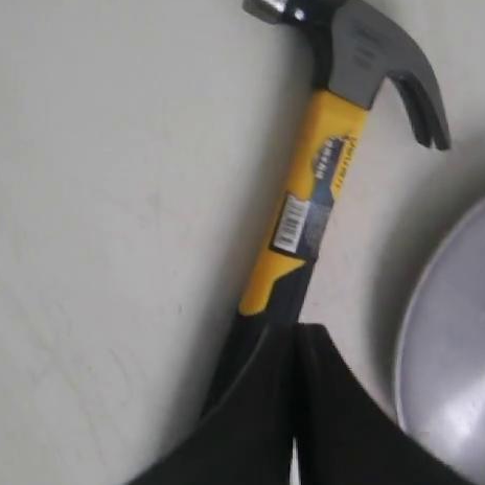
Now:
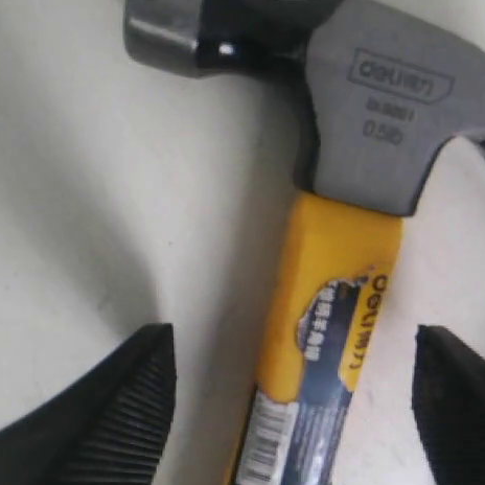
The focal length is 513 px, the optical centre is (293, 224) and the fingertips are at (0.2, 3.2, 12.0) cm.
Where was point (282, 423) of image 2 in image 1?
[301, 211]
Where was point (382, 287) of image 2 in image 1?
[354, 145]
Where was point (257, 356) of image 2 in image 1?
[287, 179]
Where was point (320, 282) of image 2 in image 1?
[326, 137]
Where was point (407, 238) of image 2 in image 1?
[365, 122]
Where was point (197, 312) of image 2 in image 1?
[248, 160]
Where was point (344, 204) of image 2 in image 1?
[340, 98]
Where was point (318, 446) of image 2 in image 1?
[316, 227]
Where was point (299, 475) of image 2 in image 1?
[306, 241]
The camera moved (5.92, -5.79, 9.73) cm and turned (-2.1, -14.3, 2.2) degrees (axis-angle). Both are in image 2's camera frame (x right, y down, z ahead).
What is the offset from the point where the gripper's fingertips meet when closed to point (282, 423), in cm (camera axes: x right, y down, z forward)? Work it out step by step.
Match in image 1: (301, 211)
Lens distortion: small
Corrected for the turn = (301, 211) rotated by (2.1, 14.3, -2.2) degrees = (432, 188)
Parallax in y = 188 − 423 = -235 px
Pixels from centre = 188 − 224 = -36 px
Depth = (focal length × move down − pixels from centre × move ahead) / parallax = (513 × (-5.79) − (-36) × 9.73) / (-235) = (-2970.27 − (-350.28)) / (-235) = -2619.99 / (-235) = 11.1 cm
Right of the camera = (x − centre x) × depth / focal length = (282 − 293) × 11.1 / 513 = -0.2 cm
Down from the camera = (y − centre y) × depth / focal length = (423 − 224) × 11.1 / 513 = 4.3 cm
Offset = (right, down, depth) − fingertips = (-0.2, 4.3, 11.1) − (0.2, 3.2, 12.0) = (-0.4, 1.1, -0.9) cm
If I closed now, would that point be between the fingertips? yes
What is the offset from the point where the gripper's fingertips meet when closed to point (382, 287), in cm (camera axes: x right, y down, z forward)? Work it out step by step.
Match in image 1: (354, 145)
Lens distortion: small
Corrected for the turn = (354, 145) rotated by (2.1, 14.3, -2.2) degrees = (488, 115)
Parallax in y = 115 − 287 = -172 px
Pixels from centre = 115 − 224 = -109 px
Depth = (focal length × move down − pixels from centre × move ahead) / parallax = (513 × (-5.79) − (-109) × 9.73) / (-172) = (-2970.27 − (-1060.57)) / (-172) = -1909.7 / (-172) = 11.1 cm
Right of the camera = (x − centre x) × depth / focal length = (382 − 293) × 11.1 / 513 = 1.9 cm
Down from the camera = (y − centre y) × depth / focal length = (287 − 224) × 11.1 / 513 = 1.4 cm
Offset = (right, down, depth) − fingertips = (1.9, 1.4, 11.1) − (0.2, 3.2, 12.0) = (1.7, -1.8, -0.9) cm
If I closed now, would that point be between the fingertips? no
